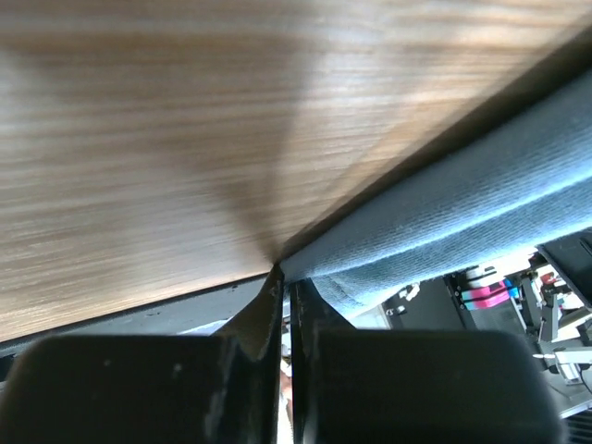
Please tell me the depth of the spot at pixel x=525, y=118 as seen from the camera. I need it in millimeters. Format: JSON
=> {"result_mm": 63}
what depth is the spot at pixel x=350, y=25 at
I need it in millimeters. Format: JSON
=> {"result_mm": 33}
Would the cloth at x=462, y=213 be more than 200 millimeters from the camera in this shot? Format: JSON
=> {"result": false}
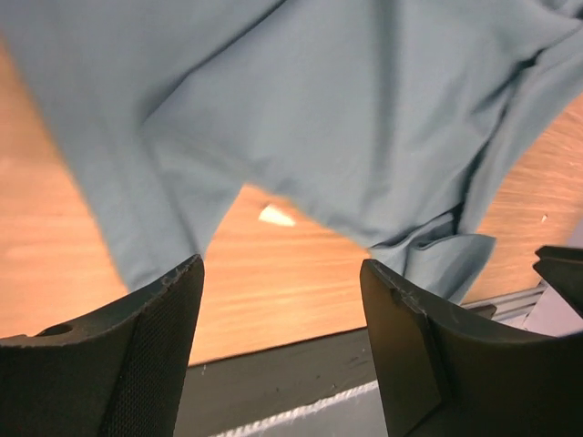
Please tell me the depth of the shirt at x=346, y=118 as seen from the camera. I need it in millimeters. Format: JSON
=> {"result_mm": 263}
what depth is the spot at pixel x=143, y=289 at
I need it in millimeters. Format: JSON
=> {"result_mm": 105}
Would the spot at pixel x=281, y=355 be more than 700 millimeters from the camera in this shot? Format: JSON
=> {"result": false}
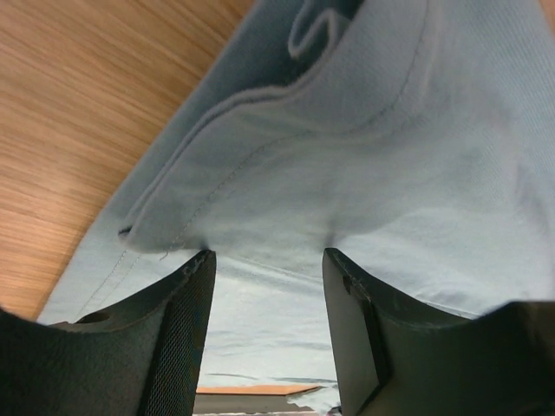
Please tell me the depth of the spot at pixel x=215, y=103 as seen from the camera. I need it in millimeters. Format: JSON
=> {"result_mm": 91}
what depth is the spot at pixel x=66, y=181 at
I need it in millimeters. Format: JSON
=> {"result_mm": 106}
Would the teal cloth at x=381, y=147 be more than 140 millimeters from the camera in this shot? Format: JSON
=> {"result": false}
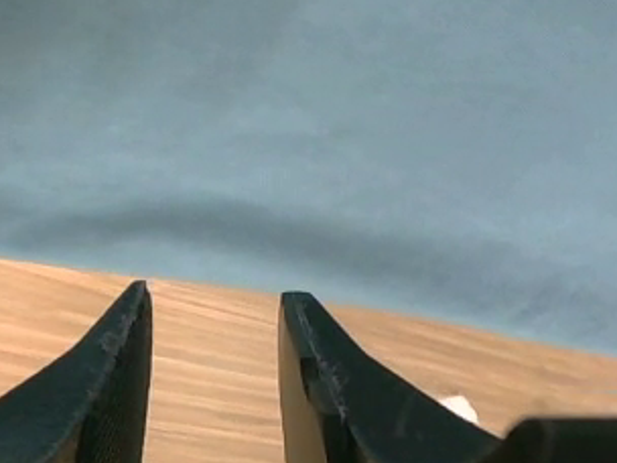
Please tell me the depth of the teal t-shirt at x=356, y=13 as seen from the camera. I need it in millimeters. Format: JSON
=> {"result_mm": 176}
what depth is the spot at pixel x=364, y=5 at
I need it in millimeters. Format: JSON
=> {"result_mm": 176}
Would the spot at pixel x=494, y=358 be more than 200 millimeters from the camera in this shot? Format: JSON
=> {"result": true}
